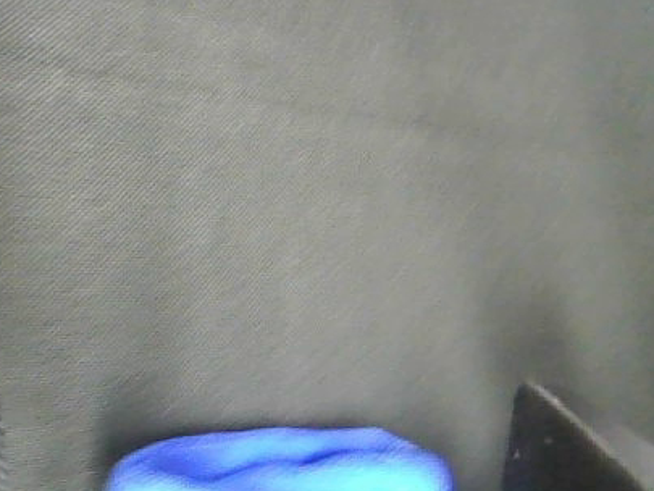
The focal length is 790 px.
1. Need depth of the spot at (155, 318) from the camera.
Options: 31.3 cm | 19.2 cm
31.3 cm
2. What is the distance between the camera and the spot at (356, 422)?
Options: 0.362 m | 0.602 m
0.362 m
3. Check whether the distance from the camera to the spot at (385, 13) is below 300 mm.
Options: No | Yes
No
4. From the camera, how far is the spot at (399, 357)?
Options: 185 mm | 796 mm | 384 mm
384 mm
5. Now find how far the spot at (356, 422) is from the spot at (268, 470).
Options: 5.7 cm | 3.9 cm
5.7 cm
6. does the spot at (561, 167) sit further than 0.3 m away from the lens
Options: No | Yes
Yes
